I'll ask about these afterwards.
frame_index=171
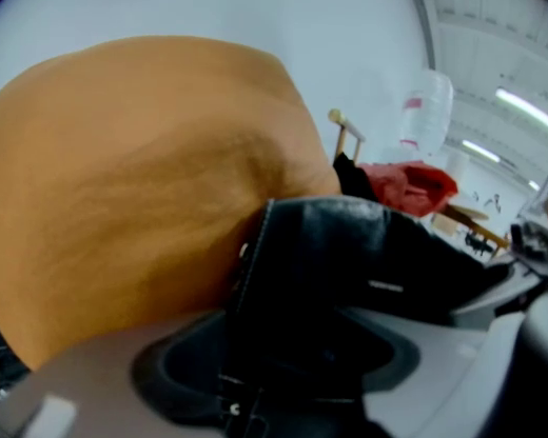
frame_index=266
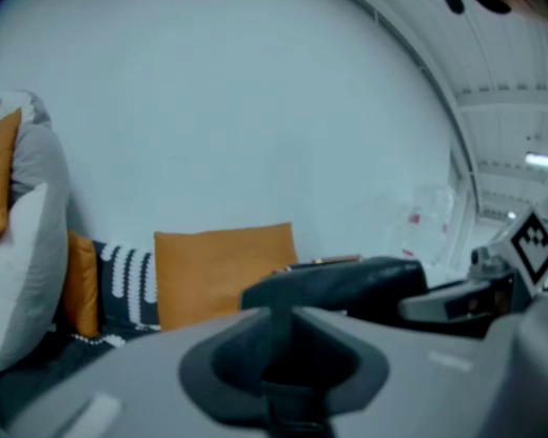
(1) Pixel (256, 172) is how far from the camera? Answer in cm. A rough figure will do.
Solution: 60 cm
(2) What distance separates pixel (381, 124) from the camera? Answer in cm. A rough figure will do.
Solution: 79 cm
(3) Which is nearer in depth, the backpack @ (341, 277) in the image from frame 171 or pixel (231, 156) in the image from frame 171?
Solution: the backpack @ (341, 277) in the image from frame 171
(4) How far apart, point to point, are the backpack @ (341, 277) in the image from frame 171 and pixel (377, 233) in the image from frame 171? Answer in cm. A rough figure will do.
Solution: 4 cm
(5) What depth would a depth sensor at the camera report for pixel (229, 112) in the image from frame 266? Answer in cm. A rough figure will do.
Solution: 53 cm
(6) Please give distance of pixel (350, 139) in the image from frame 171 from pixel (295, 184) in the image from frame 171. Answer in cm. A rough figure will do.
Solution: 49 cm
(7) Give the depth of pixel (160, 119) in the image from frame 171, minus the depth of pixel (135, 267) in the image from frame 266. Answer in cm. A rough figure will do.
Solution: -36 cm
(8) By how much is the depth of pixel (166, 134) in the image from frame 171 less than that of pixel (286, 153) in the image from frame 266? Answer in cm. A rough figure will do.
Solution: 53 cm
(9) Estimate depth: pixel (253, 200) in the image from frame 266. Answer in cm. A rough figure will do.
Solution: 61 cm
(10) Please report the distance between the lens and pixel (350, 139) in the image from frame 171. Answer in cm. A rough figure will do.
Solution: 52 cm
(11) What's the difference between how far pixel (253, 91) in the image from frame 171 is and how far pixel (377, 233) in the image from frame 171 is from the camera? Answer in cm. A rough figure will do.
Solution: 6 cm
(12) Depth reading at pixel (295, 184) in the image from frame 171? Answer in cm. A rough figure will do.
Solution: 18 cm
